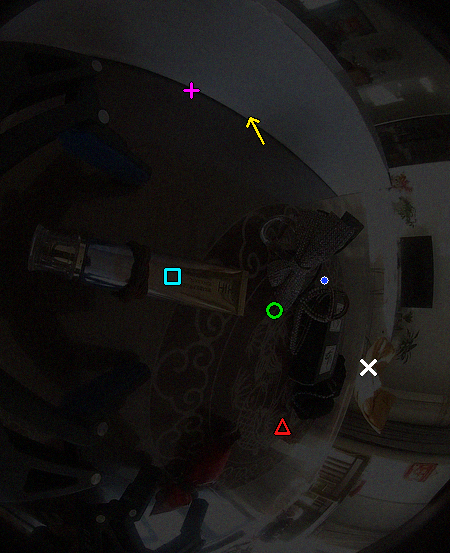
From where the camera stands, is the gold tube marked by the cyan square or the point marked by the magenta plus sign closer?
gold tube marked by the cyan square

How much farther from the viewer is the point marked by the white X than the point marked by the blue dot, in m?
1.065

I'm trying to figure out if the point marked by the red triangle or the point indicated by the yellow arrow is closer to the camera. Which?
point indicated by the yellow arrow

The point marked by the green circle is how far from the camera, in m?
0.180

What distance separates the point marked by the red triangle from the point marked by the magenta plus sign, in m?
0.374

